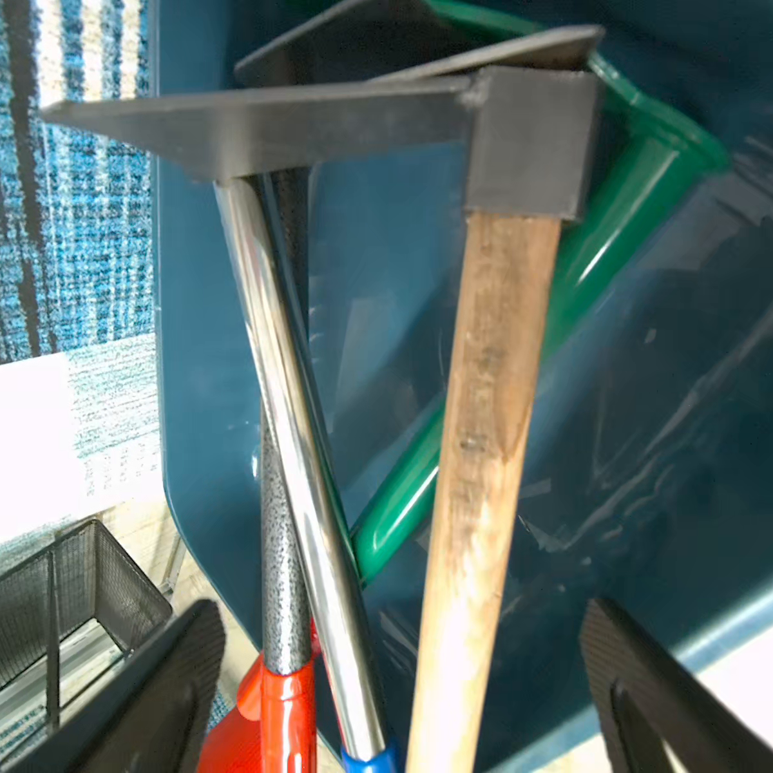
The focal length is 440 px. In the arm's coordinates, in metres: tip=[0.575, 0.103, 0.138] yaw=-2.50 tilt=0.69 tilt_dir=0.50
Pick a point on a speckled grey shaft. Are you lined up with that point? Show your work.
Speckled grey shaft: pixel (286, 607)
Going straight down, the gripper lands at: (497, 527)
Error right in the picture: about -0.091 m
Error up in the picture: about -0.080 m
Picture right, in the arm's axes = (cos(yaw), sin(yaw)) = (cos(-2.50), sin(-2.50)) = (-0.801, -0.598)
Picture up, in the arm's axes = (-sin(yaw), cos(yaw)) = (0.598, -0.801)
Move = error right * picture right + error up * picture up = -0.091 * (-0.801, -0.598) + (-0.080) * (0.598, -0.801) = (0.025, 0.118) m
New position = tip + move = (0.575, 0.103) + (0.025, 0.118) = (0.600, 0.221) m
Length of the move = sqrt(0.025^2 + 0.118^2) = 0.121 m
Lined up (within 0.02 m)? 0.121 >= 0.02, so no
